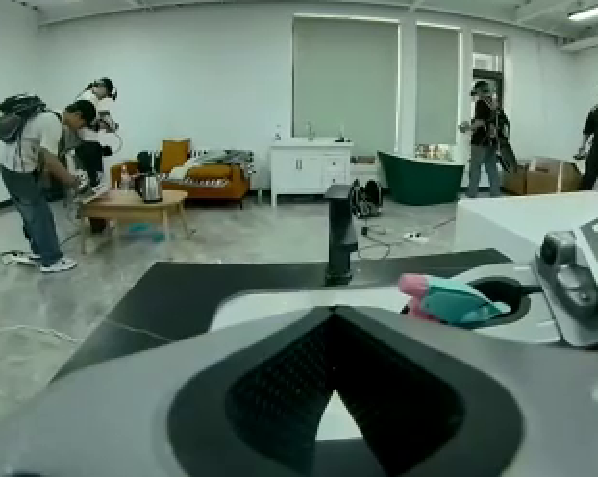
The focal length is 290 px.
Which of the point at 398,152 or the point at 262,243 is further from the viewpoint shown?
the point at 398,152

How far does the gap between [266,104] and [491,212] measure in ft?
10.40

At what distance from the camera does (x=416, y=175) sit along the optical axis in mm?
3335

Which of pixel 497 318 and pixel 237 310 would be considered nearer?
pixel 497 318

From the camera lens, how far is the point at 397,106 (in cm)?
369.9

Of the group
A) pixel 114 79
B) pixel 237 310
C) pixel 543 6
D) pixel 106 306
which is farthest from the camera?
pixel 114 79

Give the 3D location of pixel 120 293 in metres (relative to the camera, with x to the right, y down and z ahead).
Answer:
(-1.185, 0.404, 1.839)

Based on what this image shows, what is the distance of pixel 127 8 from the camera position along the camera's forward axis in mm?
2950

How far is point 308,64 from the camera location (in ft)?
11.36

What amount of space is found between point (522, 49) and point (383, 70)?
2445mm

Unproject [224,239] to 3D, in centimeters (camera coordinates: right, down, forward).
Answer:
(-68.4, 2.0, 266.0)

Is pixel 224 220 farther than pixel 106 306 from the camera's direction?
Yes

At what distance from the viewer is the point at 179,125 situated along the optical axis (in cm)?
372.0

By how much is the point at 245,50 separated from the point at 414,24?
247.9cm

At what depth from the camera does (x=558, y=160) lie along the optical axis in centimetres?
285.1

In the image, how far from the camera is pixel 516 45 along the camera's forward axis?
3.15m

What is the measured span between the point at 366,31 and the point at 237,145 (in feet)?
8.03

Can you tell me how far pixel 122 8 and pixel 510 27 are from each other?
19.406ft

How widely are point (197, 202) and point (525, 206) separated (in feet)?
11.33

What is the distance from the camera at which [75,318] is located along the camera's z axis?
156.3 cm

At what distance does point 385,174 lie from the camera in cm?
368.0

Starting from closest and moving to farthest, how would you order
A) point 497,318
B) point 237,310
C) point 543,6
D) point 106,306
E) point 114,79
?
point 497,318, point 237,310, point 106,306, point 543,6, point 114,79

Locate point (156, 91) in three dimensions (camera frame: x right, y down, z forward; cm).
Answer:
(-205.2, -196.6, 352.4)
